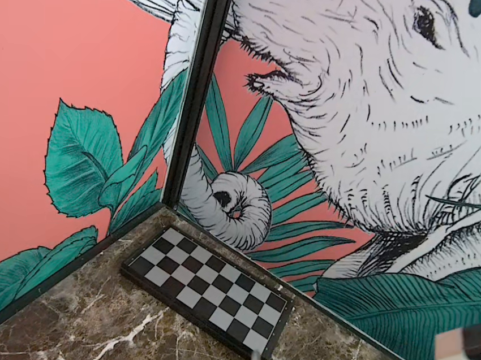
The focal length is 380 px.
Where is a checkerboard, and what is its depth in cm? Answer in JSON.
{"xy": [227, 304], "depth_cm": 64.4}
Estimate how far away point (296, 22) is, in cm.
60.7
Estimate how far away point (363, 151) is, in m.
0.641
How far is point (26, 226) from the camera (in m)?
0.540
